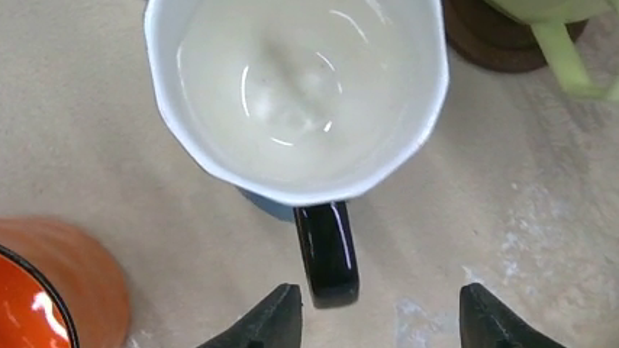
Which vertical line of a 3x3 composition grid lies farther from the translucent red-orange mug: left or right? right
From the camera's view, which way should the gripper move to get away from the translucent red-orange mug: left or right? right
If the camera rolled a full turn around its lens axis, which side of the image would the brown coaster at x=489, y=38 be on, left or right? right
